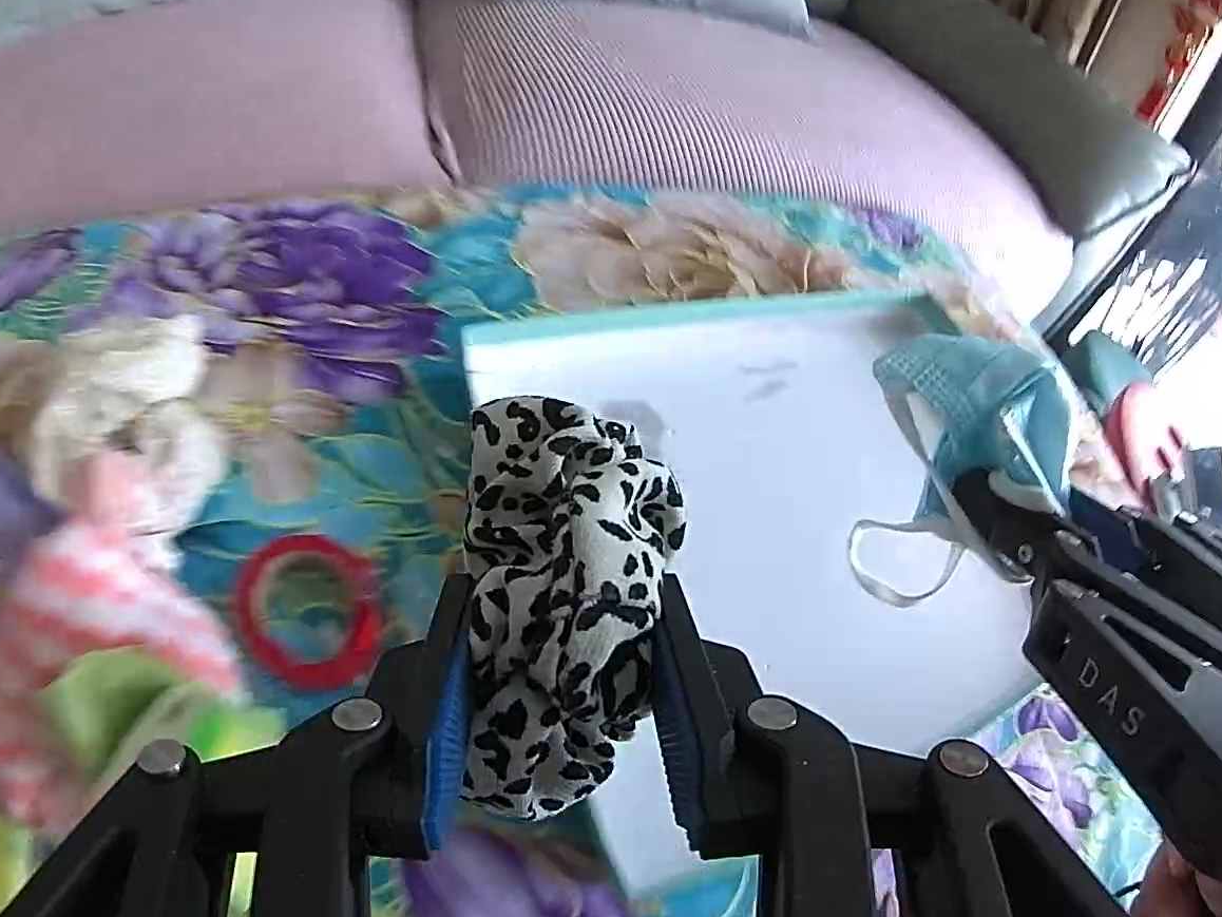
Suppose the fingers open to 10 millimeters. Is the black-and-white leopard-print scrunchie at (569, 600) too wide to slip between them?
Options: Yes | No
Yes
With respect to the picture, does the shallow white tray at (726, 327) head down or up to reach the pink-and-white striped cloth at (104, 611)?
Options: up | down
down
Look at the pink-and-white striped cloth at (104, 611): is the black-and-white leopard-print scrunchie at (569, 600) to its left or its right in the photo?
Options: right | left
right
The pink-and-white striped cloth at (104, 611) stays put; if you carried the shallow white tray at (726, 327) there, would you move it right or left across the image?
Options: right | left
left
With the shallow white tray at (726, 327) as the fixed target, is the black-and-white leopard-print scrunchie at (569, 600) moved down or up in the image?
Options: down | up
up
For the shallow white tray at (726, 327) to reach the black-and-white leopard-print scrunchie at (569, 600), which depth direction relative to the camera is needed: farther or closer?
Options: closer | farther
closer
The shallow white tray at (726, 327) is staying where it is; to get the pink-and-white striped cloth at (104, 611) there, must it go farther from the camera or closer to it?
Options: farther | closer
farther
